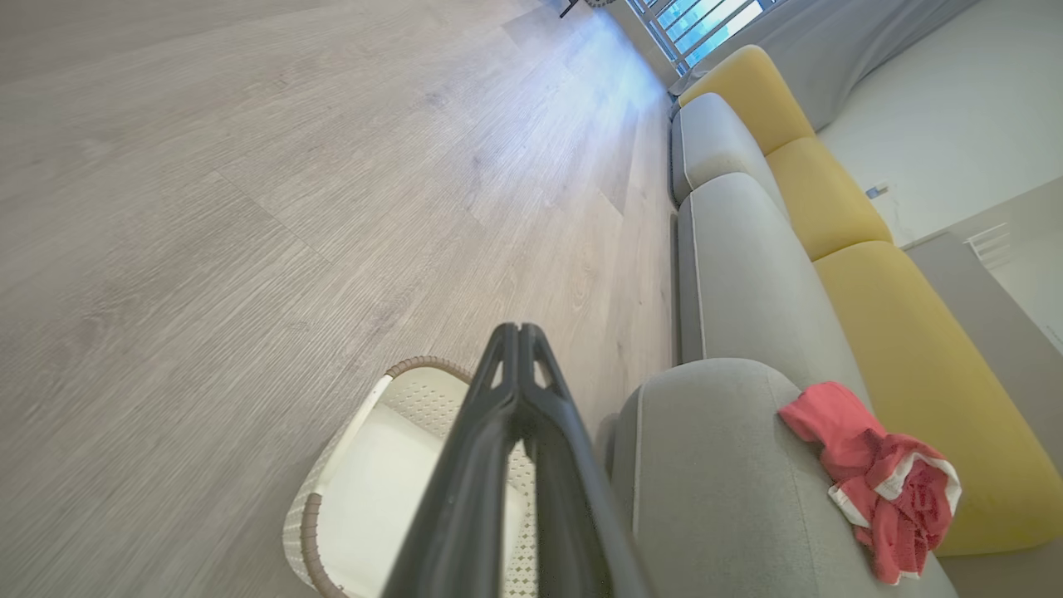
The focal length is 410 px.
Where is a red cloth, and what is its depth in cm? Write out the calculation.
Location: (894, 492)
Endpoints: (834, 500), (926, 444)
Size in pixels = √((926 − 834)² + (500 − 444)²) = 108 px
Real size ≈ 13.1 cm
Depth = focal length × real size ÷ size in pixels = 410 × 13.1 ÷ 108 = 49.7 cm
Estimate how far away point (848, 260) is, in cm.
166.6
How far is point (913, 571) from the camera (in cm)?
45.8
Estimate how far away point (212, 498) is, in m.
0.378
